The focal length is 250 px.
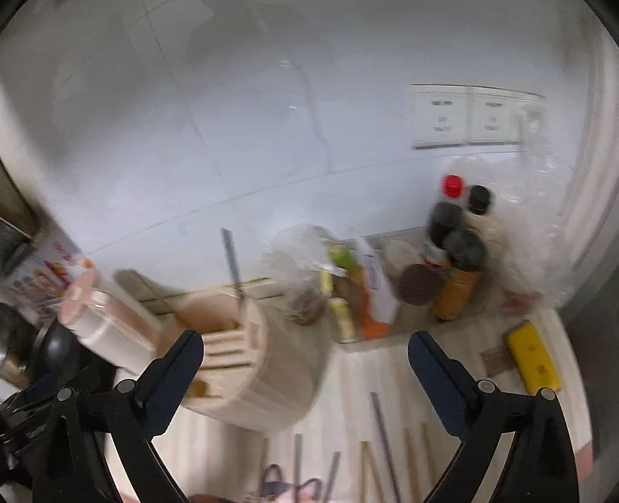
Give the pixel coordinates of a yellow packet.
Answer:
(532, 359)

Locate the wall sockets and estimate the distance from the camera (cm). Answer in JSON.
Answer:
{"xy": [471, 116], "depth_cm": 26.8}

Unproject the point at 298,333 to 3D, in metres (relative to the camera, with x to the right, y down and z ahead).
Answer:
(-0.019, 0.147, 0.439)

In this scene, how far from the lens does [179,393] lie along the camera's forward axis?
0.07 m

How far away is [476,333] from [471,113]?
353 millimetres

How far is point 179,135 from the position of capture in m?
0.27

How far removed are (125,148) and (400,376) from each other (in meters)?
0.53

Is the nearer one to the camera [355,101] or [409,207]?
[355,101]

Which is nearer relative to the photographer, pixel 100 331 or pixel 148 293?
pixel 100 331

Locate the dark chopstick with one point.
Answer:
(233, 269)

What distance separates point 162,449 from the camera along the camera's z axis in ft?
0.94

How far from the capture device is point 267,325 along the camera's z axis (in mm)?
237

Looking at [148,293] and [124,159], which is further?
[148,293]

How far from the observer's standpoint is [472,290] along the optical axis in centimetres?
30.7

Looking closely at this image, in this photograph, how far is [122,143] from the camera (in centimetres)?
26.1

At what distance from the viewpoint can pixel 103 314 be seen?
0.965 feet

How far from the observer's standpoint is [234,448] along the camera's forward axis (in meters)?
0.28

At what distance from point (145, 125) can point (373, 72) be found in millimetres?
295

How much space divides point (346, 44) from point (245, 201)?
0.26 metres

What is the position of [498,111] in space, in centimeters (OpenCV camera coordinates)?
(28.3, -21.2, 25.5)
